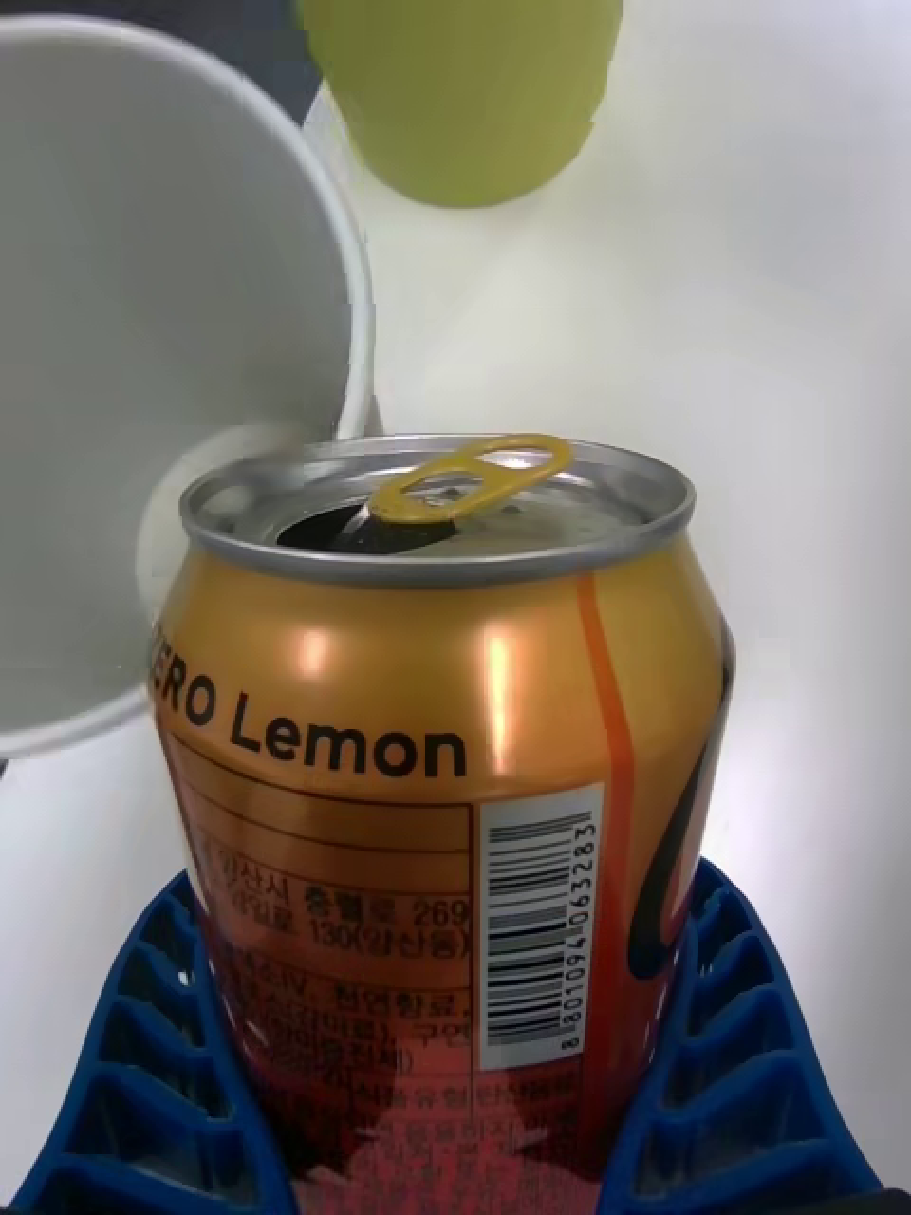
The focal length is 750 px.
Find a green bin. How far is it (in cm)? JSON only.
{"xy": [462, 86], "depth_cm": 34.8}
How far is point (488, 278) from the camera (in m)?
0.445
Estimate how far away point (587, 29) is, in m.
0.347
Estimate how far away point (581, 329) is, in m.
0.436
